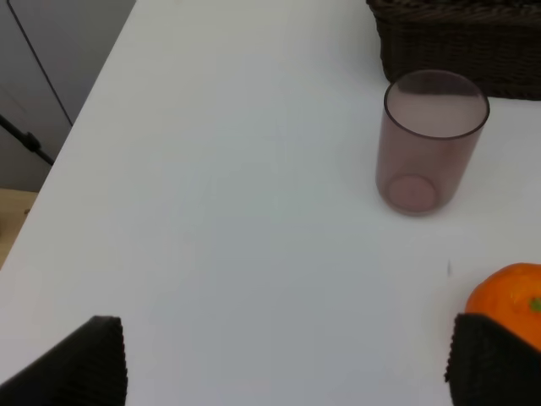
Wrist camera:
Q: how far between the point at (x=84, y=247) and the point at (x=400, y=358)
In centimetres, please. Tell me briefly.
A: roughly 23.8cm
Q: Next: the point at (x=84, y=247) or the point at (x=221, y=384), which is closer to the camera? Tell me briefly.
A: The point at (x=221, y=384), it seems.
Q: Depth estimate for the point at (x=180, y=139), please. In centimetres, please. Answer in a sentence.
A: It's 44.5cm away.
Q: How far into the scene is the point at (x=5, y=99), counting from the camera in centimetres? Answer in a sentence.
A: I'd estimate 104.2cm.
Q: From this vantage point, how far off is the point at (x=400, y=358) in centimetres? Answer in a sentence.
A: Its depth is about 33.1cm.
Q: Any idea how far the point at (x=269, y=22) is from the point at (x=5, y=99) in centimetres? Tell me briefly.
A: 73.9cm or so.
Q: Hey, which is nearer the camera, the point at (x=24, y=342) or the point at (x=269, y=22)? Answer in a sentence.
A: That would be the point at (x=24, y=342).
